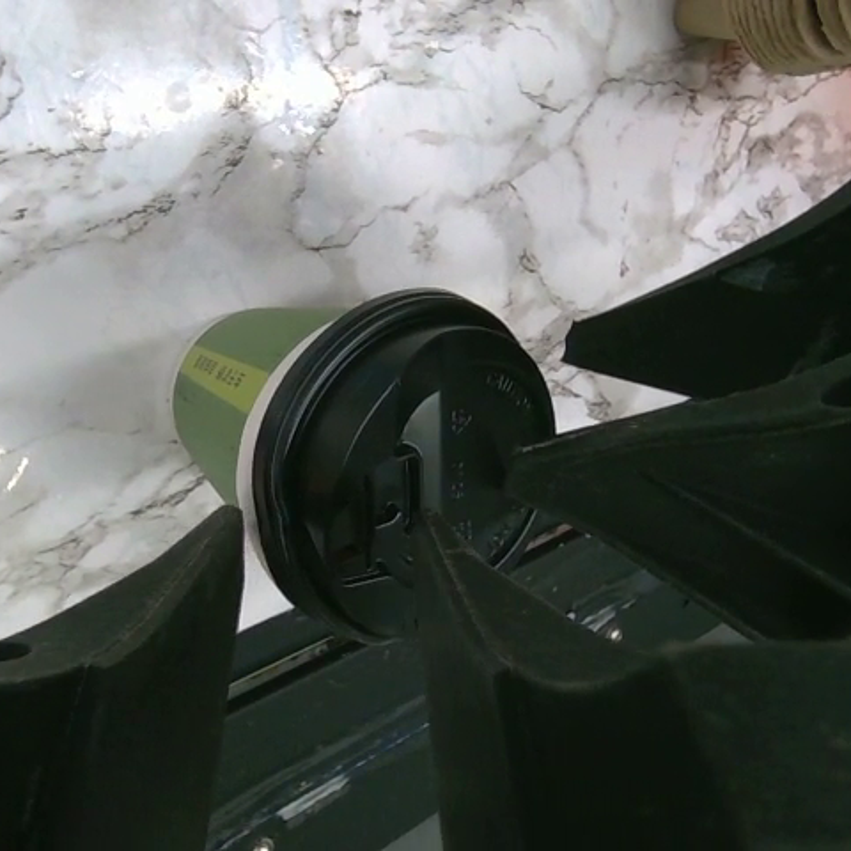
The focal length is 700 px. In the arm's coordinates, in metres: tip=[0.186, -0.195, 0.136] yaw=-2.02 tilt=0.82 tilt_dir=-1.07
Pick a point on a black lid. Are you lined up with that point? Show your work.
Black lid: at (401, 417)
Where the gripper would land if lowered straight down: (317, 515)
Gap right in the image ≈ 0.020 m
Gap up in the image ≈ 0.020 m
Image right, in the arm's axes = (cos(yaw), sin(yaw)) = (cos(-2.02), sin(-2.02)) = (-0.434, -0.901)
Image up, in the arm's axes = (-sin(yaw), cos(yaw)) = (0.901, -0.434)
Move = gap right × image right + gap up × image up = 0.020 × (-0.434, -0.901) + 0.020 × (0.901, -0.434) = (0.009, -0.027) m
Goal = tip + move = (0.186, -0.195) + (0.009, -0.027) = (0.195, -0.222) m
Length of the move = √(0.009² + (-0.027)²) = 0.028 m
Lined up (within 0.02 m)? 0.028 ≥ 0.02, so no
